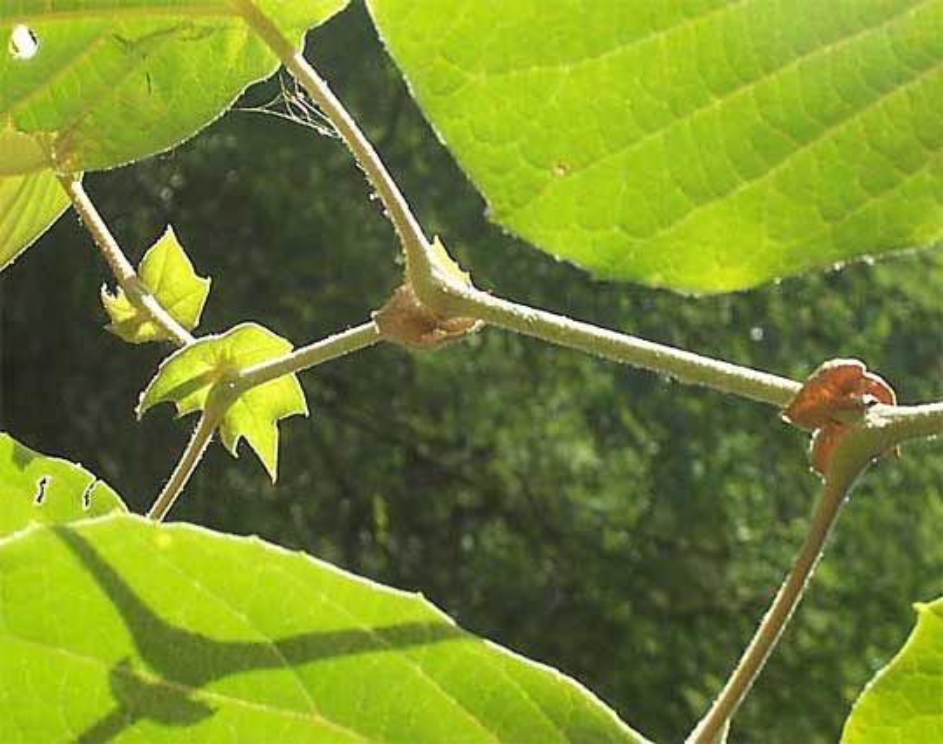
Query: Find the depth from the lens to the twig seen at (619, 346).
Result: 0.370 metres
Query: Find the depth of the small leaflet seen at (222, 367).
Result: 0.450 metres
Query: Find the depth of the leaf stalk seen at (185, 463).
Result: 0.439 metres
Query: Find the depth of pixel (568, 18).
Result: 0.367 metres
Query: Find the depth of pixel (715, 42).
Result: 0.373 metres
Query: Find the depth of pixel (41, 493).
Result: 0.488 metres
